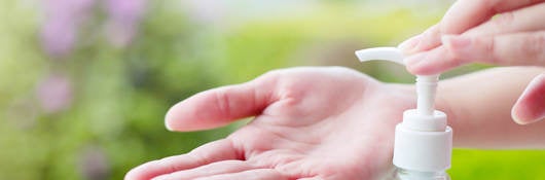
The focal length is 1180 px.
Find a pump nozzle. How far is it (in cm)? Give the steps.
Pixel: (418, 122)
Opposite edges: (390, 47), (436, 171)
Size in the image = sqrt((436 - 390)^2 + (171 - 47)^2) = 132 px
Real size ≈ 6.6 cm
Distance = focal length * real size / size in the image = 1180 * 6.6 / 132 = 59.0 cm
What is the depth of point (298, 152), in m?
0.665
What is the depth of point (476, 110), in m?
0.718
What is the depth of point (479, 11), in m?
0.564
